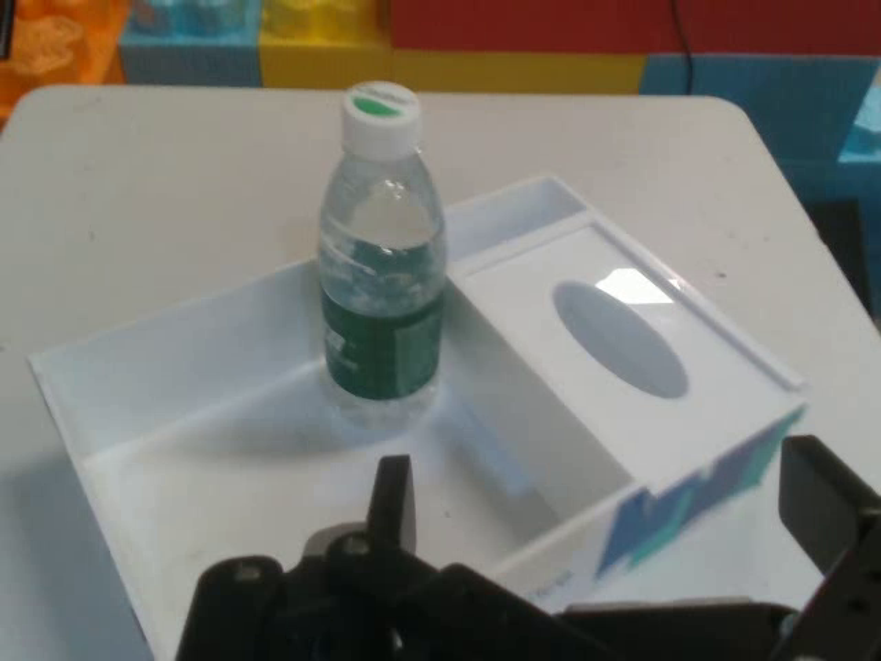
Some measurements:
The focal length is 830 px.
how wide is the white cap at column 380, row 110, more than 7 cm?
A: Yes
B: No
B
Does the bottle at column 383, row 237 measure less than 3 cm from side to side?
A: Yes
B: No
B
The box at column 558, row 471 or the white cap at column 380, row 110, farther from camera?
A: the white cap
B: the box
B
